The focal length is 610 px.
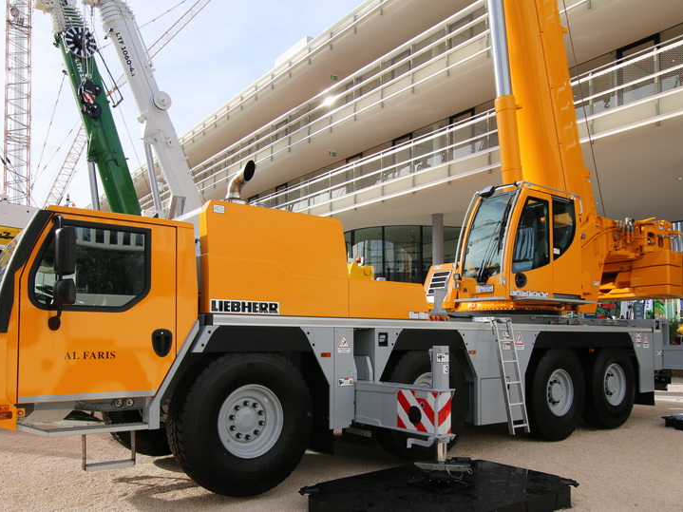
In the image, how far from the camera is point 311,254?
19.9 feet

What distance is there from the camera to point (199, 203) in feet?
37.0

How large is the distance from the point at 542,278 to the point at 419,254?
1471 centimetres

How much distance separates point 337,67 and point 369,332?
2186 cm

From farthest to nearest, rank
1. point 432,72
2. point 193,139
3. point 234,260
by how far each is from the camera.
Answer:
point 193,139, point 432,72, point 234,260

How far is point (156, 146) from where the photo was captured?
37.2 feet

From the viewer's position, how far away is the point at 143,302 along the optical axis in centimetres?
505

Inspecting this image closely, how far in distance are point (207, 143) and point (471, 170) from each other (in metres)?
23.5

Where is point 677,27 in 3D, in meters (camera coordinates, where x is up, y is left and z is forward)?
(5.63, -8.27, 14.75)

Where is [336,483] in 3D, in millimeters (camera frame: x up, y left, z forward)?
(-1954, 39, 5266)

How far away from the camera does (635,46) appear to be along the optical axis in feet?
52.2

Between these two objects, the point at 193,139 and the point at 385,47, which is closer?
the point at 385,47

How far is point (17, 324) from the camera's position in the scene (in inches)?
178

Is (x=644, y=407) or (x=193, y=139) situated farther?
(x=193, y=139)

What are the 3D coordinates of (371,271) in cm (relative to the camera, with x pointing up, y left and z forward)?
(-17, -34, 680)

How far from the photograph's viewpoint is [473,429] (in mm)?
9007

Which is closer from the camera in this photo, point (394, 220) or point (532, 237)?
point (532, 237)

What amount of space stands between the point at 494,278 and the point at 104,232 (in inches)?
214

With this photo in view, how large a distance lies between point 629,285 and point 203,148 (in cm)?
3025

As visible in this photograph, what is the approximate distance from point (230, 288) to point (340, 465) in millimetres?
2540

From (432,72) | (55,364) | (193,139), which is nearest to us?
(55,364)

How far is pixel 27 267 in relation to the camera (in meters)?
4.68

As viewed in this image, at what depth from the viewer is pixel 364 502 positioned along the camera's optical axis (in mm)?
4731
